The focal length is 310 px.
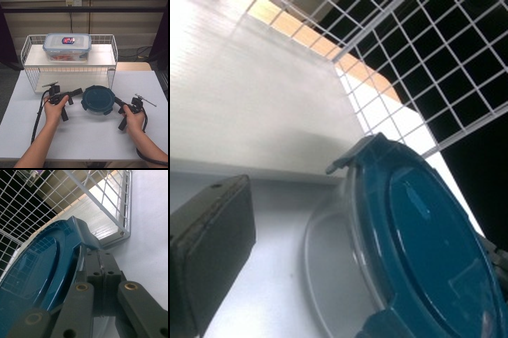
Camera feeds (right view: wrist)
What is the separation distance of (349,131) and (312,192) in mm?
90

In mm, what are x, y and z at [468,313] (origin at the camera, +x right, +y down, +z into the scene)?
(67, 75, 154)

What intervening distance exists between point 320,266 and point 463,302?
0.081 metres

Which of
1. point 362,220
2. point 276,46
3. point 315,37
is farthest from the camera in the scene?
point 315,37

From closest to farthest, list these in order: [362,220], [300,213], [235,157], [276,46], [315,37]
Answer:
[362,220], [235,157], [300,213], [276,46], [315,37]

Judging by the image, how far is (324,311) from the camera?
166mm

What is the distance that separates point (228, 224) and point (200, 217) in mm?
11

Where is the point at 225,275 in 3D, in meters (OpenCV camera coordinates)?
(-0.027, 0.026, 0.076)

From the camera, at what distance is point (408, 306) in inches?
4.93

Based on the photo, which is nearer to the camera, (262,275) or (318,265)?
(262,275)

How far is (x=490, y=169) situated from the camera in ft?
3.580

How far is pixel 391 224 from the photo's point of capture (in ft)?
0.482

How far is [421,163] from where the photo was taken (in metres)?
0.202

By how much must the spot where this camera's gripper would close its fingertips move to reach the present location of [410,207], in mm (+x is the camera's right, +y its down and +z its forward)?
(24, 14, 56)

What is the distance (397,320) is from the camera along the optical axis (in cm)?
11.9

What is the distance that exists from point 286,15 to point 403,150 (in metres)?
0.202

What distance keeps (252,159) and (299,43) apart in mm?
174

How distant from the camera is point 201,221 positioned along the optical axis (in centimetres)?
6.4

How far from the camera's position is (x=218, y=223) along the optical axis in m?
0.069

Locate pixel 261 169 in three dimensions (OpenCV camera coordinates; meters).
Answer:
(-0.044, 0.000, 0.177)

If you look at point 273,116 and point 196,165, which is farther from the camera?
point 273,116

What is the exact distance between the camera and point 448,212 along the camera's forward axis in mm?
197

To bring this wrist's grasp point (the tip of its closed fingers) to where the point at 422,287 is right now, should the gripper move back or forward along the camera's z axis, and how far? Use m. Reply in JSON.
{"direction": "forward", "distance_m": 0.024}

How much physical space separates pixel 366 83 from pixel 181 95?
266 mm

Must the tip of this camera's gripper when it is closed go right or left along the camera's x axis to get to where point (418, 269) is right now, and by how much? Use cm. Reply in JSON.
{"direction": "right", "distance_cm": 2.3}

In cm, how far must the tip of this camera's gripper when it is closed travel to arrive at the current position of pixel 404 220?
5.2
